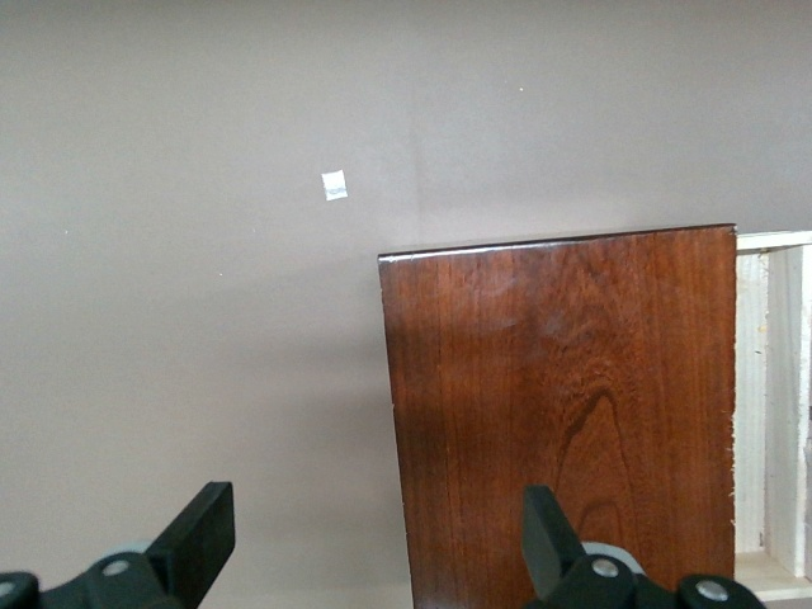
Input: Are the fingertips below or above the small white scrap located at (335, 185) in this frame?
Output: In the frame, the fingertips are below the small white scrap located at (335, 185).
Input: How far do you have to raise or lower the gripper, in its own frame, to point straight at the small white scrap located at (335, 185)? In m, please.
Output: Move the gripper 0.166 m up.
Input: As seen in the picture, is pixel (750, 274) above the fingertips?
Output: Yes.
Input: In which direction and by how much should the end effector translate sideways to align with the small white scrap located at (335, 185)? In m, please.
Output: About 0.073 m to the left, I think.
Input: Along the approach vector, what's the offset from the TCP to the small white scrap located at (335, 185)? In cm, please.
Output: Something like 39.9 cm.
